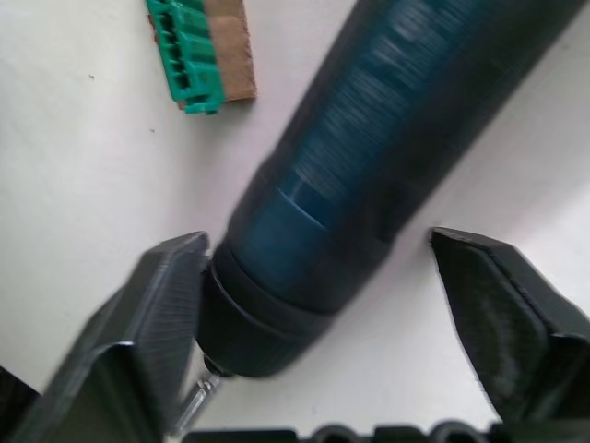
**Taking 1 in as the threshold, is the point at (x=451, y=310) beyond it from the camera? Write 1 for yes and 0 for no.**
1

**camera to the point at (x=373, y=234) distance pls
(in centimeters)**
8.1 cm.

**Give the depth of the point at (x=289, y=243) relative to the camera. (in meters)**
0.081 m.

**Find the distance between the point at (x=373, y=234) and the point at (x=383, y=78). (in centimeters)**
3.3 cm.

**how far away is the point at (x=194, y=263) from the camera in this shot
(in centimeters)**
9.1 cm.

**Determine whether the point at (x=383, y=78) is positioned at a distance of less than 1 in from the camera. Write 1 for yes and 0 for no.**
0

